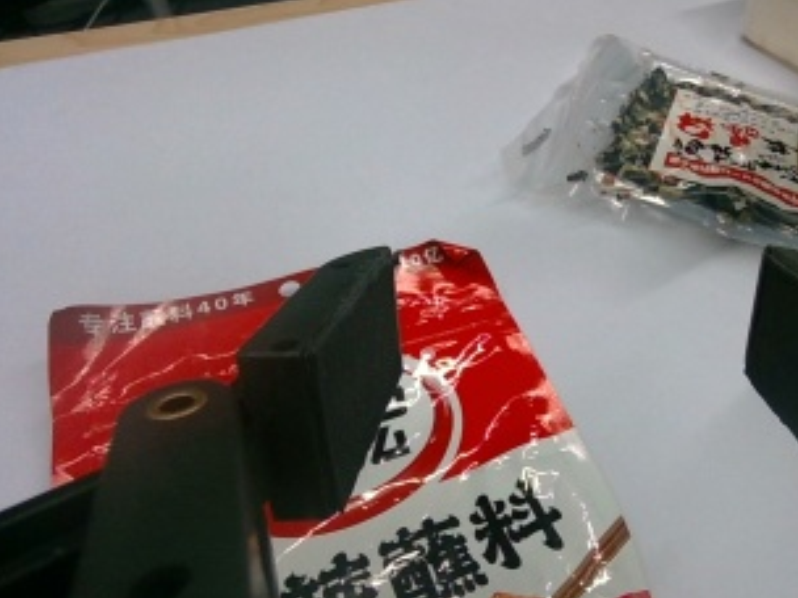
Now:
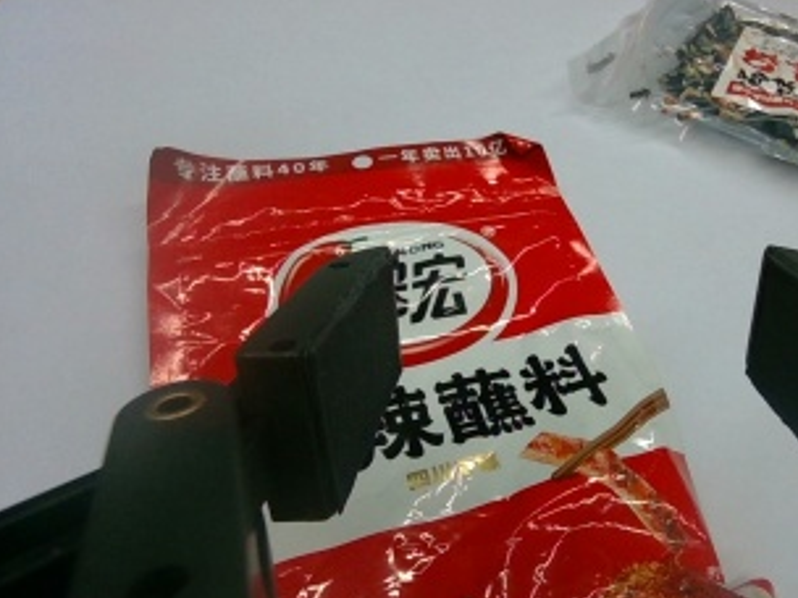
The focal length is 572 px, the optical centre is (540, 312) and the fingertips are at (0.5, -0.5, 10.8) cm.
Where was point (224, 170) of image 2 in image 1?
[138, 317]
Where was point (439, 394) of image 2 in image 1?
[384, 558]
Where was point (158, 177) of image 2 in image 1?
[60, 341]
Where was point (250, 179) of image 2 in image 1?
[168, 323]
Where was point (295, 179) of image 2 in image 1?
[216, 318]
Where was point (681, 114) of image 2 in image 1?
[620, 193]
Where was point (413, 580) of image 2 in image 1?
out of view
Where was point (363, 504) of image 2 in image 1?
out of view
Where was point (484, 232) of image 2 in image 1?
[423, 355]
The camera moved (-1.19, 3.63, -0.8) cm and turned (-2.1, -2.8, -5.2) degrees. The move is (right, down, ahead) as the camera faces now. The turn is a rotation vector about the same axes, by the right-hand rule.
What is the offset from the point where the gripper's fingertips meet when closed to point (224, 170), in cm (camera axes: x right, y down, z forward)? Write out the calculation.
Same point in image 1: (138, 317)
Lens distortion: small
Corrected for the turn = (138, 317) rotated by (2.1, 2.8, 5.2) degrees = (180, 262)
Parallax in y = 262 - 170 = 92 px
Pixels from centre = 262 - 312 = -50 px
Depth = (focal length * move down - pixels from centre * move ahead) / parallax = (572 * 3.63 - (-50) * (-0.8)) / 92 = (2076.36 - 40) / 92 = 2036.36 / 92 = 22.1 cm
Right of the camera ~ -12.3 cm
Down from the camera ~ -5.6 cm
From the fingertips = (right, down, depth) - fingertips = (-12.3, -5.6, 22.1) - (0.5, -0.5, 10.8) = (-12.8, -5.1, 11.3) cm
Between the fingers? no
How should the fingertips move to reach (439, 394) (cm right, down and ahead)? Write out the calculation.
Same point in image 1: (384, 558)
Lens distortion: small
Corrected for the turn = (384, 558) rotated by (2.1, 2.8, 5.2) degrees = (396, 517)
Parallax in y = 517 - 394 = 123 px
Pixels from centre = 517 - 312 = 205 px
Depth = (focal length * move down - pixels from centre * move ahead) / parallax = (572 * 3.63 - 205 * (-0.8)) / 123 = (2076.36 - (-164)) / 123 = 2240.36 / 123 = 18.2 cm
Right of the camera = (x - centre x) * depth / focal length = (439 - 540) * 18.2 / 572 = -3.2 cm
Down from the camera = (y - centre y) * depth / focal length = (394 - 312) * 18.2 / 572 = 2.6 cm
From the fingertips = (right, down, depth) - fingertips = (-3.2, 2.6, 18.2) - (0.5, -0.5, 10.8) = (-3.7, 3.1, 7.4) cm
Between the fingers? no
